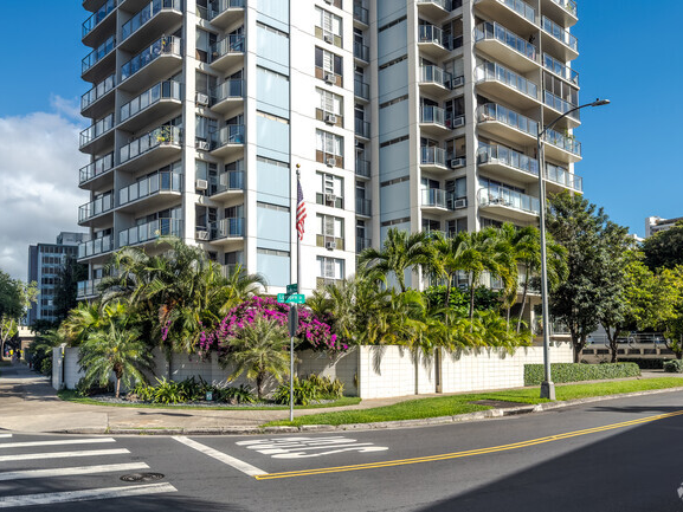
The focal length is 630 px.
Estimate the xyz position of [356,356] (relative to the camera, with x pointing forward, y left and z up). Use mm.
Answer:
(22036, -534, -3520)

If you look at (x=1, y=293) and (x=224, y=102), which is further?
(x=1, y=293)

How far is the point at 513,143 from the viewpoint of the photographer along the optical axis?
145 ft

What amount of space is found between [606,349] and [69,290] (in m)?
44.6

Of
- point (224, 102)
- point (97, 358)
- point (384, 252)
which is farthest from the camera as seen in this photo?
point (224, 102)

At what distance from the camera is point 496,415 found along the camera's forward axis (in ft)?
63.1

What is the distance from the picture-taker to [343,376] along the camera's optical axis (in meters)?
22.2

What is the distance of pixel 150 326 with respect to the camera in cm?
2281

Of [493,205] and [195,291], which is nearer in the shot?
[195,291]

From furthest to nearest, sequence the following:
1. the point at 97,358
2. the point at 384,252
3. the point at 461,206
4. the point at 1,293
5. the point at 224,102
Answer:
the point at 1,293, the point at 461,206, the point at 224,102, the point at 384,252, the point at 97,358

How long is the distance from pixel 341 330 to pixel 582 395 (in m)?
10.0

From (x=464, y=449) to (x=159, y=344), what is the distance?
1307 cm

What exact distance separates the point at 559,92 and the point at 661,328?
1859 cm

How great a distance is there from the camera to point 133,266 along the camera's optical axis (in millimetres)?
22364

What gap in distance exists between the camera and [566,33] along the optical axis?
160ft

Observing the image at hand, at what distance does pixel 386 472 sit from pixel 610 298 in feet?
95.0

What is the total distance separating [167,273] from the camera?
2207cm

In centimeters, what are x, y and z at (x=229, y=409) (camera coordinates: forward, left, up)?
(1873, 336, -460)

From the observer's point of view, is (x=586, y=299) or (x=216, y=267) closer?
(x=216, y=267)

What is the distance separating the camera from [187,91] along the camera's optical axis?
114ft

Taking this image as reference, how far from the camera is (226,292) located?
21889 millimetres

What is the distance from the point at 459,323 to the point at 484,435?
11.6 m

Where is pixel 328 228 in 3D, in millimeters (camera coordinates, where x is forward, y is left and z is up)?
(37492, 781, 1619)
